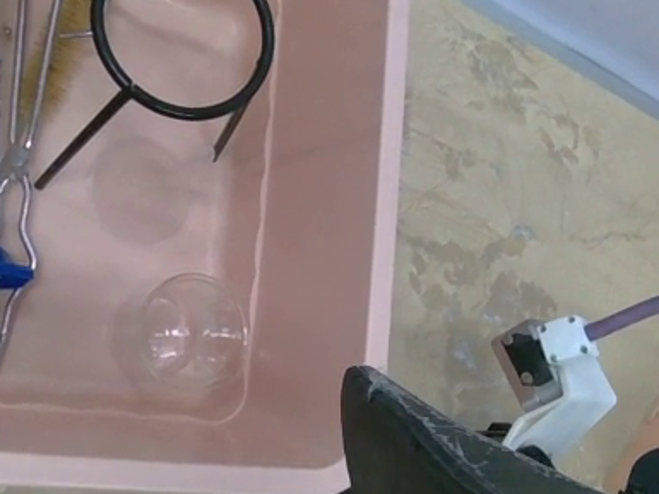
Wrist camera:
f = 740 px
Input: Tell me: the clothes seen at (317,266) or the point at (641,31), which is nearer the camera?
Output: I don't see any clothes in this image.
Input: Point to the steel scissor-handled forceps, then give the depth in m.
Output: (11,168), 0.37 m
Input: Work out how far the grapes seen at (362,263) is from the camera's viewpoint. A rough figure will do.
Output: No grapes in view, so I can't say.
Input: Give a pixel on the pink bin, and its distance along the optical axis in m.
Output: (387,99), 0.33 m
